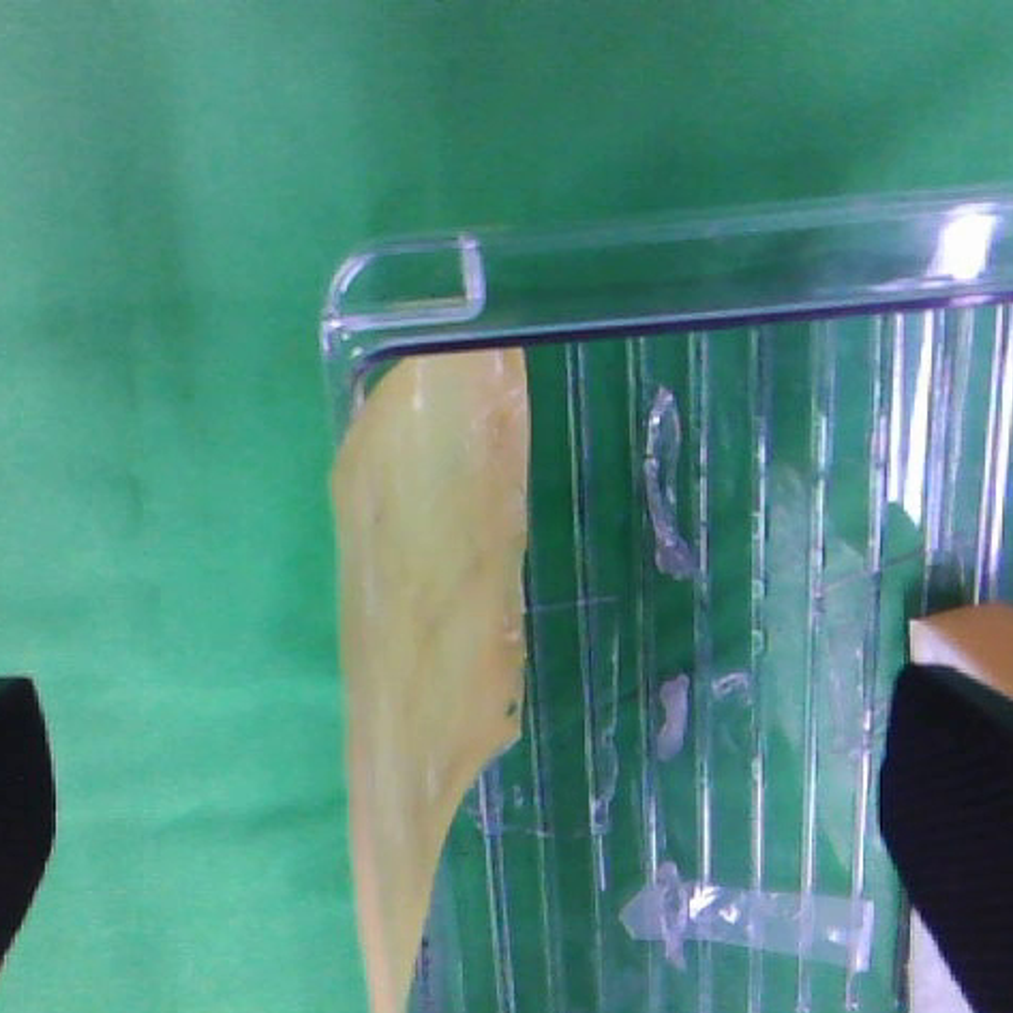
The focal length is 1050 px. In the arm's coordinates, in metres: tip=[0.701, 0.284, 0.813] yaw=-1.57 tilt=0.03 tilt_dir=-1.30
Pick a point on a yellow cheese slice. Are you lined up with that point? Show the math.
Yellow cheese slice: pixel (429, 482)
Spot straight below the gripper: (450, 560)
Offset right in the picture ≈ -0.003 m
Offset up in the picture ≈ 0.012 m
Picture right, in the arm's axes = (cos(yaw), sin(yaw)) = (cos(-1.57), sin(-1.57)) = (0.001, -1.000)
Picture up, in the arm's axes = (-sin(yaw), cos(yaw)) = (1.000, 0.001)
Move = offset right × picture right + offset up × picture up = -0.003 × (0.001, -1.000) + 0.012 × (1.000, 0.001) = (0.012, 0.003) m
New position = tip + move = (0.701, 0.284) + (0.012, 0.003) = (0.713, 0.287) m
Distance to move = √(0.012² + 0.003²) = 0.012 m
Lined up (within 0.02 m)? 0.012 < 0.02, so yes
